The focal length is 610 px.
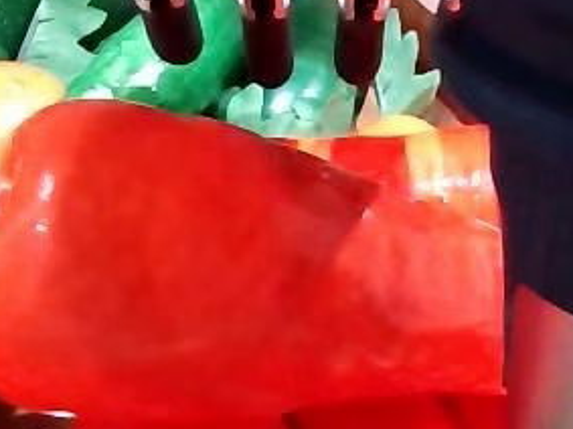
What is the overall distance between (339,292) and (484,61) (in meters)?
0.056

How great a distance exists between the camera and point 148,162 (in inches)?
3.86

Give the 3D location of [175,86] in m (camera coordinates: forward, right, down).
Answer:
(0.219, -0.039, -0.045)

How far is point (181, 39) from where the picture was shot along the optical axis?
16.4 centimetres

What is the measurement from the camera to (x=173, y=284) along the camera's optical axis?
0.096 m

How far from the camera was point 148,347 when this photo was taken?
9.5cm

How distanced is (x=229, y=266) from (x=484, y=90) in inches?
2.11

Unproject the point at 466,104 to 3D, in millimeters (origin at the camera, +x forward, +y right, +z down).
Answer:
(63, 19, -12)

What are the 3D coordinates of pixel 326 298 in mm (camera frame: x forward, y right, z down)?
(106, 7, 15)

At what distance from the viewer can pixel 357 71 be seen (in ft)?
0.600

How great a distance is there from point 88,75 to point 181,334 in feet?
0.474

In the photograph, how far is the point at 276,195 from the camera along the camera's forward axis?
0.346 feet

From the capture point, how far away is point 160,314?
0.313 ft

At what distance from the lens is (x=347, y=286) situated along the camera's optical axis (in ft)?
0.352

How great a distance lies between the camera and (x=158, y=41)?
0.165 m
